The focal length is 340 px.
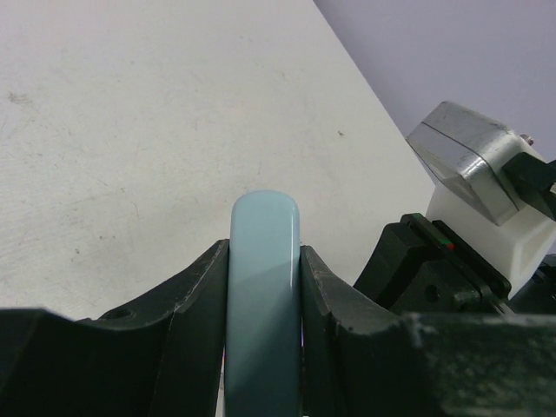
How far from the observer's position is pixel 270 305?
0.407ft

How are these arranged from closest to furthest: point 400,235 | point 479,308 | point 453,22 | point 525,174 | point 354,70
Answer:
point 525,174 → point 479,308 → point 400,235 → point 453,22 → point 354,70

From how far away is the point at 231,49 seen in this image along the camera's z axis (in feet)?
1.768

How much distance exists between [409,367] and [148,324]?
45 mm

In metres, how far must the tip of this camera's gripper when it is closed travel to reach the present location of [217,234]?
0.246

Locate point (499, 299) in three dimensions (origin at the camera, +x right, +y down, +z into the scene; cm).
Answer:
(9.0, 3.5, 13.6)

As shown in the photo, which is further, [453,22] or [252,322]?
[453,22]

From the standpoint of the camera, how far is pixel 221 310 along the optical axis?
125 mm

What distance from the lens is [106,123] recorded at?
375mm

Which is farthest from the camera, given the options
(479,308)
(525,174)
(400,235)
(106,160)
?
(106,160)

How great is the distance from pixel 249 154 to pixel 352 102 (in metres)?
0.296

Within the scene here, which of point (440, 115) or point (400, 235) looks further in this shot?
point (400, 235)

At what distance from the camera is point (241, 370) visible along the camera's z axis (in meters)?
0.119

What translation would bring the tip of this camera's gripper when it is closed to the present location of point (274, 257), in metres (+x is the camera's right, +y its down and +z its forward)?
(0.004, 0.000, -0.021)

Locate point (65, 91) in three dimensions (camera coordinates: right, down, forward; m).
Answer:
(-0.228, -0.131, 0.366)

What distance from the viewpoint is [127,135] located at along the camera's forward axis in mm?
382

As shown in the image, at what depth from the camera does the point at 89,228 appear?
1.053 feet

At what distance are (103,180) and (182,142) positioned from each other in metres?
0.107

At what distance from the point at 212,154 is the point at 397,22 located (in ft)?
1.675

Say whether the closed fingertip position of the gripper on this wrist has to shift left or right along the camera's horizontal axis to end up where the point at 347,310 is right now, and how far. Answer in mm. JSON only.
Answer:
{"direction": "right", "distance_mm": 21}

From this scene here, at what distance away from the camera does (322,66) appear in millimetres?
657

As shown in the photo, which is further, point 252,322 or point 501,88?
point 501,88

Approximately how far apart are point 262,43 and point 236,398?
592 mm

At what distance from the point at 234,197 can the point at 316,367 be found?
351 millimetres

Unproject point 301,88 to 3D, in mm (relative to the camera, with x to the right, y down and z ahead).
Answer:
(45, -215, 592)

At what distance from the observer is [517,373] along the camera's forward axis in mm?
30

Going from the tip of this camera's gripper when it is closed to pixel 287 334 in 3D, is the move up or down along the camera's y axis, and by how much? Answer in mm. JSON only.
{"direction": "down", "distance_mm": 26}
